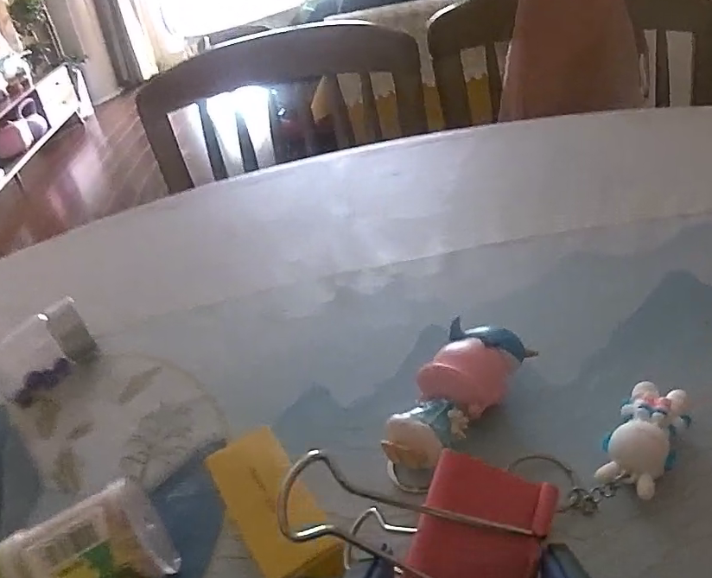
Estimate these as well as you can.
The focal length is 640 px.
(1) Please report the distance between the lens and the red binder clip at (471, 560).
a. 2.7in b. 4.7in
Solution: b
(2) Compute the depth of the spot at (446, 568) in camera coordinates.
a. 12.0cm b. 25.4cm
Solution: a
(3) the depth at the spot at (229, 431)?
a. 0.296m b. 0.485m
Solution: a
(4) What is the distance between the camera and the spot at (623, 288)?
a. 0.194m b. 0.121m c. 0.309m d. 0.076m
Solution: c
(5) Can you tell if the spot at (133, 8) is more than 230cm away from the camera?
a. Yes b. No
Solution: a
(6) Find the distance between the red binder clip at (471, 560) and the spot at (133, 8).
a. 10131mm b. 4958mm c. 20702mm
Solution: b
